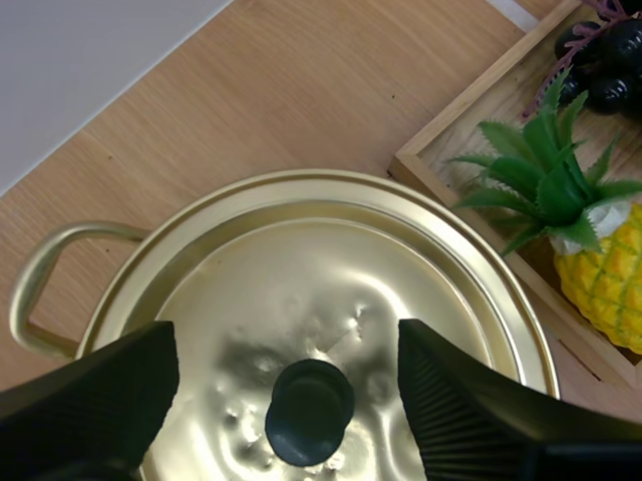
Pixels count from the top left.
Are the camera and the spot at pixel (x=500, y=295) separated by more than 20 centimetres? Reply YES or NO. NO
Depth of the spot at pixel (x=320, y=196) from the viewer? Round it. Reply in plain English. The spot at pixel (x=320, y=196) is at a depth of 15 centimetres.
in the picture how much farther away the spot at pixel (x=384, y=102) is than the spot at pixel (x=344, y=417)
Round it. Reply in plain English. The spot at pixel (x=384, y=102) is more remote from the camera than the spot at pixel (x=344, y=417) by 12 centimetres.
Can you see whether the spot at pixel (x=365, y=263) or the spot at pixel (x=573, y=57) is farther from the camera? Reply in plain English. In terms of distance to the camera, between the spot at pixel (x=365, y=263) and the spot at pixel (x=573, y=57) the larger belongs to the spot at pixel (x=573, y=57).
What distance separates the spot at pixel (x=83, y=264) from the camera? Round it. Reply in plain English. In camera coordinates, the spot at pixel (x=83, y=264) has a depth of 22 centimetres.
